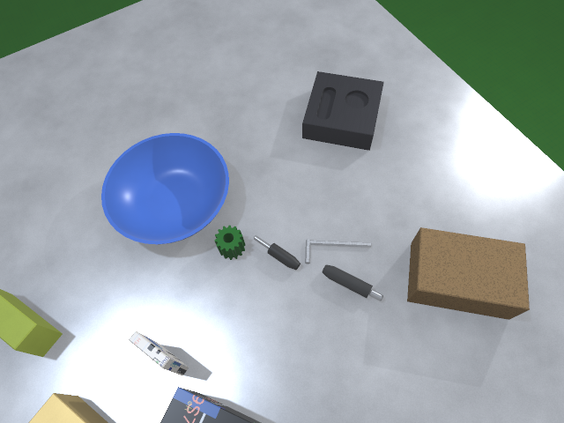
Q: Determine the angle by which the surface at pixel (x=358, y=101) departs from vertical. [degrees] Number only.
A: 90
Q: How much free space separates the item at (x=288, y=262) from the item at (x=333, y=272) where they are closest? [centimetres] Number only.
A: 2
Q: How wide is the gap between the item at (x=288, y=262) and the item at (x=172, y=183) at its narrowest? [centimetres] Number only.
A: 4
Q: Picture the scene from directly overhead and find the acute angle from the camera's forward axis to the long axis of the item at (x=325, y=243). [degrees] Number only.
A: 82
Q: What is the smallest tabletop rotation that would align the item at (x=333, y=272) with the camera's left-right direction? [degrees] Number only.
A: 30
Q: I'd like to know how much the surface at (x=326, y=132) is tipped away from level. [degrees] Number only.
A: 90
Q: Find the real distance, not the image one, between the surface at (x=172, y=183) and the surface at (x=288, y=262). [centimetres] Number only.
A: 14
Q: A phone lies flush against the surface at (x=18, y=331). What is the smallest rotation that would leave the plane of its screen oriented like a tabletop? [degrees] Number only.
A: 0
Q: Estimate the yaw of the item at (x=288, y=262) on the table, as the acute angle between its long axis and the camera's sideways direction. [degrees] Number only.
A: 36
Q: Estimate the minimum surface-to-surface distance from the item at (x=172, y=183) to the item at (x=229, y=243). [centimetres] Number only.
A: 1
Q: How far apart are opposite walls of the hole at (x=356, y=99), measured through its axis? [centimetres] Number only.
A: 2
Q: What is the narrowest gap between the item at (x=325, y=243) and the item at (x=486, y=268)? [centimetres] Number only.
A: 3
